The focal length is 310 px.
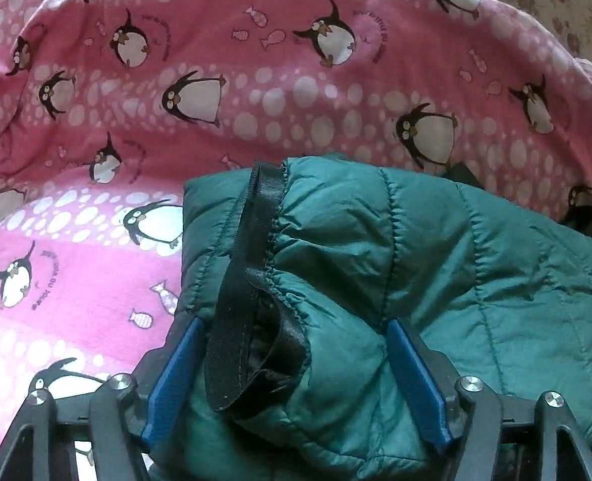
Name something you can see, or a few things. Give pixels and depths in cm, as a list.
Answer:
- pink penguin-print blanket (248, 83): 21.9 cm
- green quilted jacket (474, 279): 11.7 cm

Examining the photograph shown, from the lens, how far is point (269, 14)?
0.660 ft

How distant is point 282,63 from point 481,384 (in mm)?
237

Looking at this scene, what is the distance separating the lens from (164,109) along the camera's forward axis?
0.737 ft

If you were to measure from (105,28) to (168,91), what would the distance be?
0.111m

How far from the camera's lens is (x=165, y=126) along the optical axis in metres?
0.233

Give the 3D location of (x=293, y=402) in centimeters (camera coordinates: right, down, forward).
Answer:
(-0.1, 4.1, 7.2)

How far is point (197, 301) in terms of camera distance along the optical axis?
112 mm

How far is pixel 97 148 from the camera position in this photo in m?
0.244

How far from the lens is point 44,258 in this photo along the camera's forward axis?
167 millimetres

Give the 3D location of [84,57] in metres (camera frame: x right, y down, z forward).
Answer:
(-0.210, -0.184, 0.217)

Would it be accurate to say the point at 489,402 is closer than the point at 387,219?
Yes

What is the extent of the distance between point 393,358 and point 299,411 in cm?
4.1

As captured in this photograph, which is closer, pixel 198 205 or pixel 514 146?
pixel 198 205

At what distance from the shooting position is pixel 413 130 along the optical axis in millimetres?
223

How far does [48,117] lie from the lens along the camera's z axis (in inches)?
8.62

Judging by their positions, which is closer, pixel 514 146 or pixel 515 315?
pixel 515 315

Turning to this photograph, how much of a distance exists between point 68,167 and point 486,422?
34.2 centimetres
